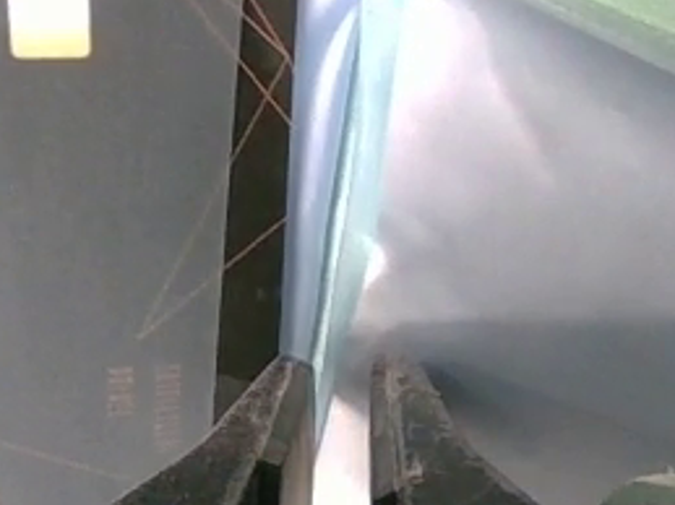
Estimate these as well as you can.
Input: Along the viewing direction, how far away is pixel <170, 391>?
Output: Around 5.8 in.
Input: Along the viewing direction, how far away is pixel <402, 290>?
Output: Around 5.5 in.
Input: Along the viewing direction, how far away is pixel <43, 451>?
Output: Around 5.8 in.
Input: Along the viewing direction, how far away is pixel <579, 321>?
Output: Around 5.0 in.
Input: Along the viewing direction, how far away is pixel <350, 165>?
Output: Around 5.4 in.
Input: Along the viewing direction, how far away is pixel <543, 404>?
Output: Around 5.2 in.
